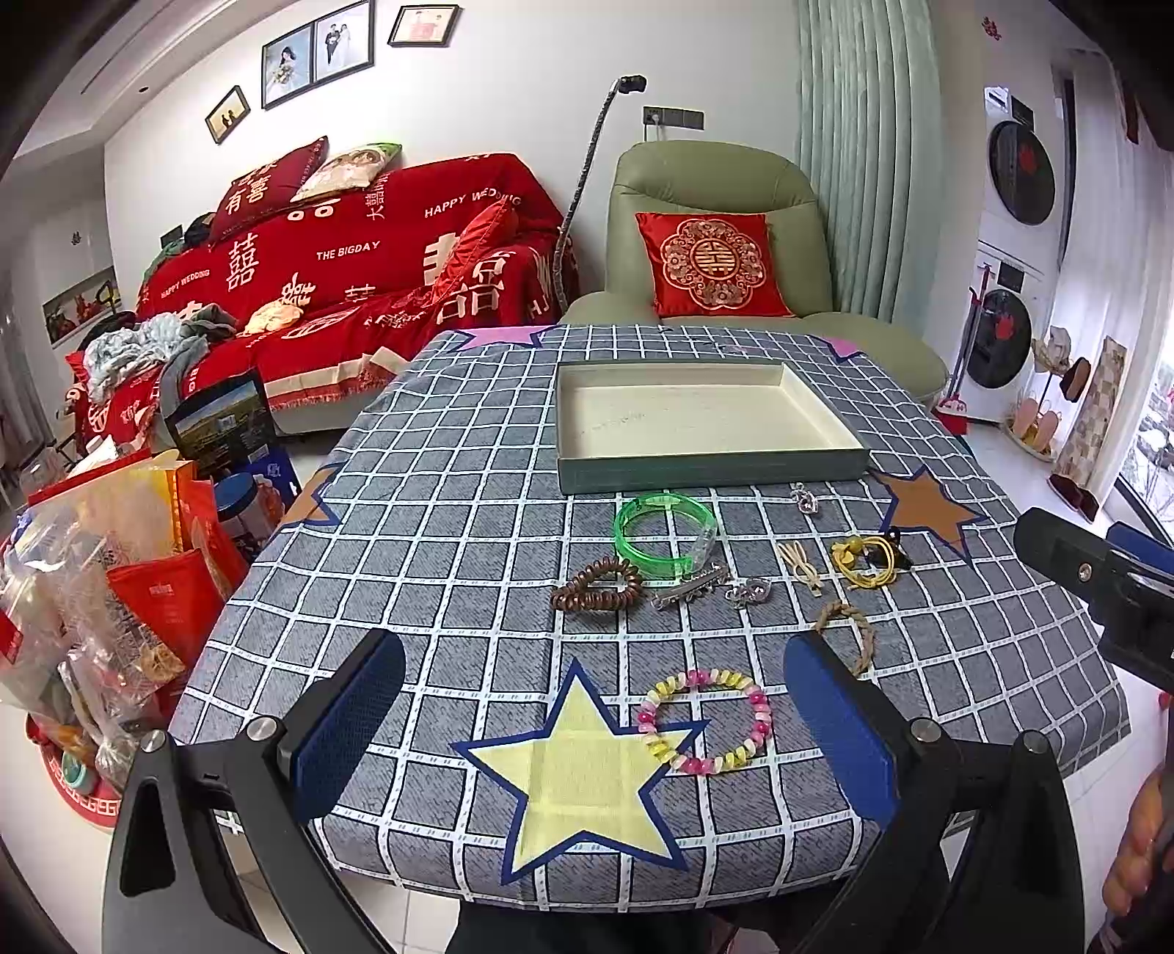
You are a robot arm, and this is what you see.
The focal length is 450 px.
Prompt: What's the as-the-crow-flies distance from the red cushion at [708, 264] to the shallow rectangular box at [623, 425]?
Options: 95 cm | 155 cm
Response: 95 cm

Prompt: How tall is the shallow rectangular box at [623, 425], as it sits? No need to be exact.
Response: 4 cm.

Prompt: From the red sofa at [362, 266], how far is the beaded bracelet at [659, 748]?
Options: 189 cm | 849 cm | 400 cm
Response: 189 cm

